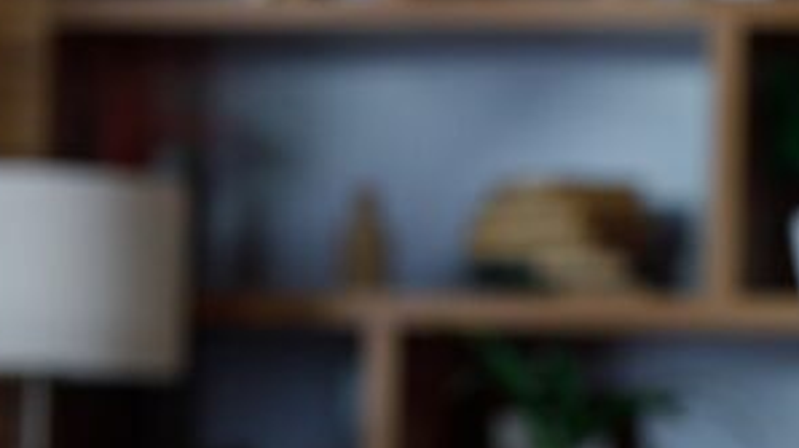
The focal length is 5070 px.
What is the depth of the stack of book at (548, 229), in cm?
685.2
